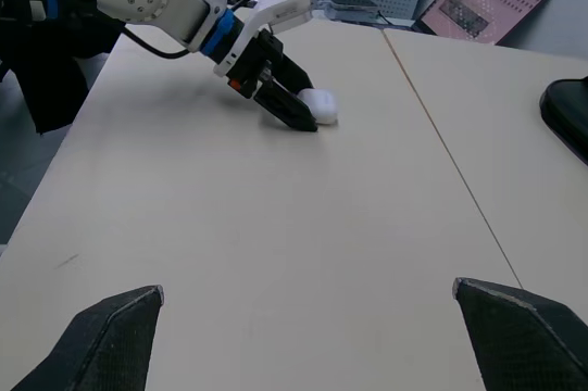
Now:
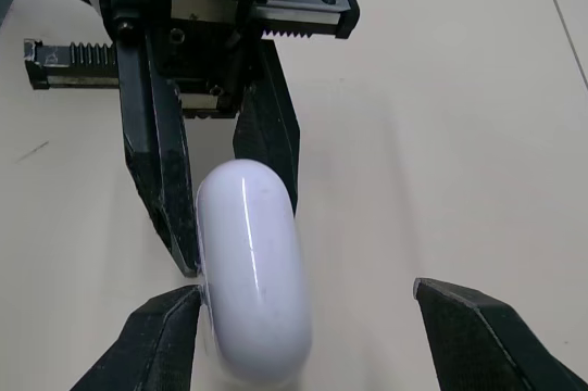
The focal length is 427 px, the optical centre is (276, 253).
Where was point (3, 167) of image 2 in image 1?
[49, 272]
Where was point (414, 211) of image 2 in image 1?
[356, 287]
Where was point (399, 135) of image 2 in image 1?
[340, 235]
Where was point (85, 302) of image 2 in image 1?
hidden
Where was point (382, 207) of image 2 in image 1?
[331, 286]
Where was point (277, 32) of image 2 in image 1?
moved
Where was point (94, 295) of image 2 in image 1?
hidden
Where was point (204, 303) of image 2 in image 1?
on the gripper
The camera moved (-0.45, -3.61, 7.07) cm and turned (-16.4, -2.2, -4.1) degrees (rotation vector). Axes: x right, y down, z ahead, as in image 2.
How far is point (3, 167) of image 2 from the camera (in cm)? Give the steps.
Match in image 1: (49, 272)
Lens distortion: small
With the camera's turn undone = (49, 272) rotated by (16.4, 2.2, 4.1) degrees = (66, 132)
Parallax in x = 66 - 3 = 63 px
Pixels from centre = 66 - 276 = -210 px
Depth = (focal length · move right - pixels from centre · move ahead) / parallax = (427 · (-0.45) - (-210) · 7.07) / 63 = (-192.15 - (-1484.7)) / 63 = 1292.55 / 63 = 20.5 cm
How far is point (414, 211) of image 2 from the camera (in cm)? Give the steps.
Match in image 1: (356, 287)
Lens distortion: small
With the camera's turn undone = (356, 287) rotated by (16.4, 2.2, 4.1) degrees = (376, 170)
Parallax in y = 170 - 211 = -41 px
Pixels from centre = 170 - 253 = -83 px
Depth = (focal length · move down - pixels from centre · move ahead) / parallax = (427 · (-3.61) - (-83) · 7.07) / (-41) = (-1541.47 - (-586.81)) / (-41) = -954.66 / (-41) = 23.3 cm
